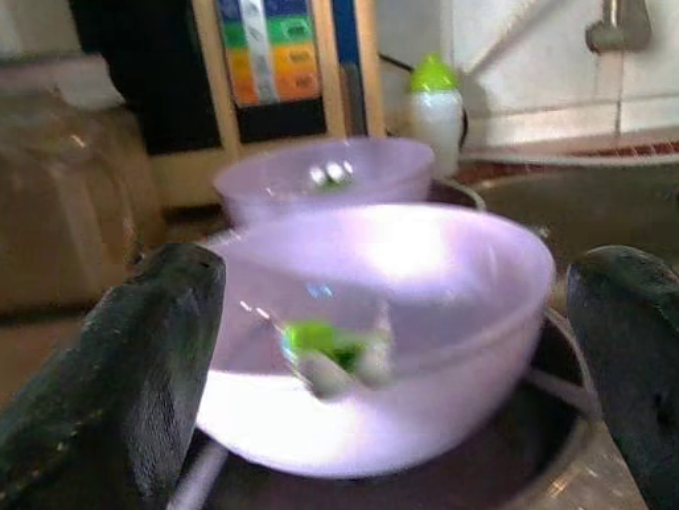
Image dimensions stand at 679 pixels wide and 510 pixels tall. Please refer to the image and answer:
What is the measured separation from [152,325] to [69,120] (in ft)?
0.92

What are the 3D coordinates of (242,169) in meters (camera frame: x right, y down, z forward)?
(-0.069, -0.060, 0.377)

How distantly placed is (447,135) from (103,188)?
0.31m

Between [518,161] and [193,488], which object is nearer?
[193,488]

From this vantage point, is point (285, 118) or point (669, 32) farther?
point (669, 32)

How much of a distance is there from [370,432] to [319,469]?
0.02m

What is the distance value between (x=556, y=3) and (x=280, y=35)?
0.33m

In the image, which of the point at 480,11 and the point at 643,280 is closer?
the point at 643,280

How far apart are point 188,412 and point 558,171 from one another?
20.50 inches

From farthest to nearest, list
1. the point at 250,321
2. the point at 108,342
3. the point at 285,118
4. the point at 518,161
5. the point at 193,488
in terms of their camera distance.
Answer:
1. the point at 518,161
2. the point at 285,118
3. the point at 250,321
4. the point at 193,488
5. the point at 108,342

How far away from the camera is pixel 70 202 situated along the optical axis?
310mm

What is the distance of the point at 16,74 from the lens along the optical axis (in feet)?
0.94

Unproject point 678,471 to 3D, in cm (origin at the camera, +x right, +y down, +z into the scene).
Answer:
(4.3, 2.7, 6.6)

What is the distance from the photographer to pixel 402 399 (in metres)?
0.14

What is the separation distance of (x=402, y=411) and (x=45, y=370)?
0.318 feet

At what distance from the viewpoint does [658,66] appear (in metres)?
0.58

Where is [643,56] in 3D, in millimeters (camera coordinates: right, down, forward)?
(339, -222, 574)

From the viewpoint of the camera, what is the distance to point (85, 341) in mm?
67

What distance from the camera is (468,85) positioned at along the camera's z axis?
582 mm

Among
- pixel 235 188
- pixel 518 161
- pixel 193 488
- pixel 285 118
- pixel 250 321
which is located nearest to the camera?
pixel 193 488

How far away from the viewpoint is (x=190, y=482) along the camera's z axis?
162mm

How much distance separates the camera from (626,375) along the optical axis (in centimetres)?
7.7

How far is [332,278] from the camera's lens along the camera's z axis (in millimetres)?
254
